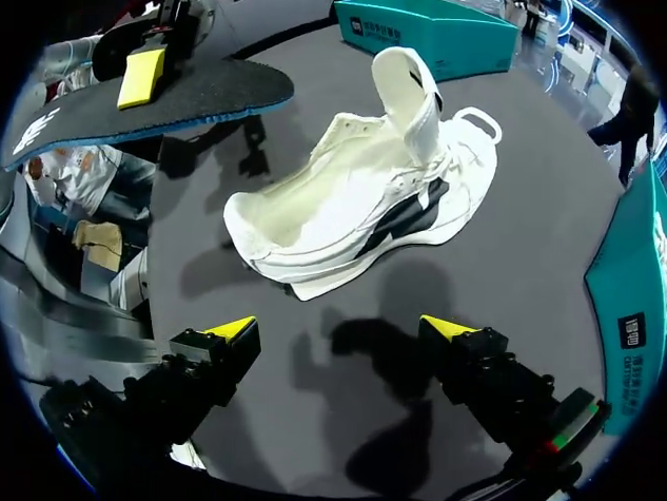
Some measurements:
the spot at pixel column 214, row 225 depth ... 11.5 inches.
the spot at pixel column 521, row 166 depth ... 8.6 inches.
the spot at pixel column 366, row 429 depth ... 6.8 inches.
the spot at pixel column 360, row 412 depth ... 7.1 inches.
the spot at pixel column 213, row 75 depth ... 3.6 inches.
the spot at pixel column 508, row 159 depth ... 8.9 inches.
